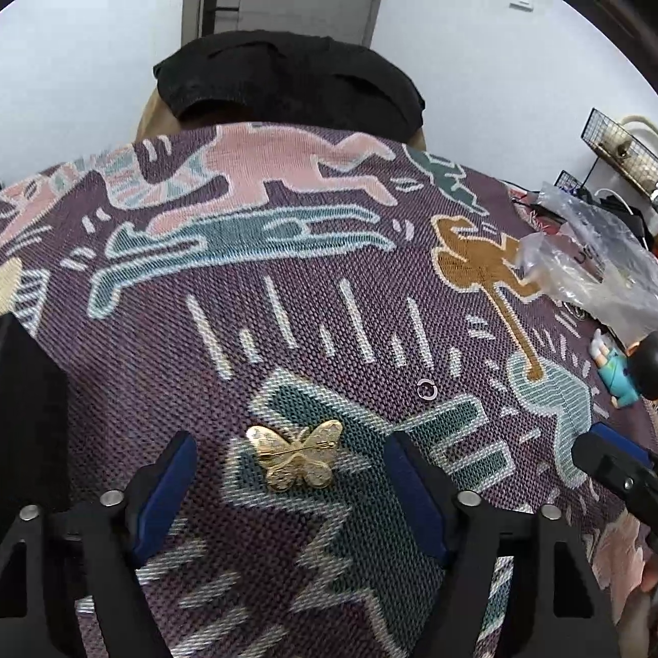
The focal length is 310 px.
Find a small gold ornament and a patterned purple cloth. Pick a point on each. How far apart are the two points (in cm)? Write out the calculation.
Small gold ornament: at (306, 458), depth ≈ 13.2 cm
Patterned purple cloth: at (216, 282), depth ≈ 18.6 cm
Offset in the image plane ≈ 10.4 cm
Depth offset = 18.6 − 13.2 = 5.4 cm
Total distance = √(offset in the image plane² + depth offset²) = √(10.4² + 5.4²) = 11.7 cm
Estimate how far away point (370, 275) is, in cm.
20.6
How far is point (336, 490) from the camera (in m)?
0.129
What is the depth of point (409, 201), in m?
0.277
